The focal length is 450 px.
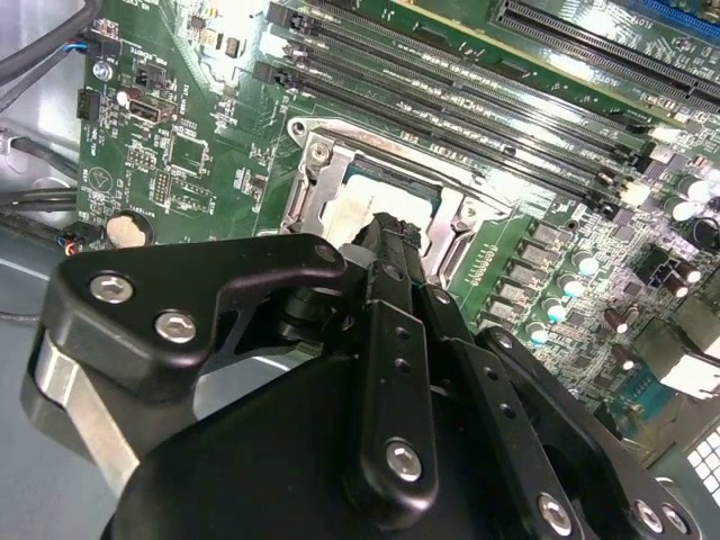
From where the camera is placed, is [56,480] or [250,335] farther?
[56,480]

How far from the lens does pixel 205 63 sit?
0.603 feet

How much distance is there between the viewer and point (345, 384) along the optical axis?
8.2 cm

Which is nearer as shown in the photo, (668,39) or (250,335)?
(250,335)

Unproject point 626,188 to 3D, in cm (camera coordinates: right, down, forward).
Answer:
(10.3, -3.1, 17.0)

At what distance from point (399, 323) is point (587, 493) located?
5.0 cm

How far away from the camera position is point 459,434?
0.082 meters

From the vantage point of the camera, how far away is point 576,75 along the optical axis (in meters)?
0.167

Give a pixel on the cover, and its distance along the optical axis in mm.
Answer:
(322,186), 193 mm

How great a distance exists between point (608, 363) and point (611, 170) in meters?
0.102

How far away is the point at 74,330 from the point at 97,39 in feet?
0.541

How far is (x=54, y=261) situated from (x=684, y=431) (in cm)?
32.8

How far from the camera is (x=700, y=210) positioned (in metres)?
0.184

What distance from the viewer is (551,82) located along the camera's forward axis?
0.554 feet

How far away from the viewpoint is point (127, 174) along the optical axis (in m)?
0.210

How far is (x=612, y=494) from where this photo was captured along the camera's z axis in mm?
81

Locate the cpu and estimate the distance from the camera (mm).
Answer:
[394,181], 191 mm

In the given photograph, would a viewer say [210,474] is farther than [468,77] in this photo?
No

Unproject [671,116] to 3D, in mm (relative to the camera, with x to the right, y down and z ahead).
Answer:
(120, -58, 169)
